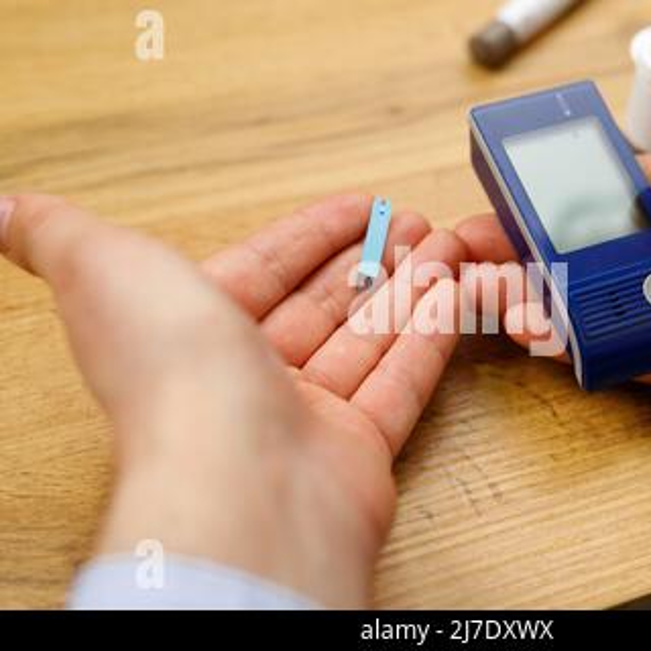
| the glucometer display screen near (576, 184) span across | 31 mm |
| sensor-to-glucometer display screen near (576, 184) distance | 477 mm |
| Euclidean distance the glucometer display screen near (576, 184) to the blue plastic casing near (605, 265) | 33 mm |
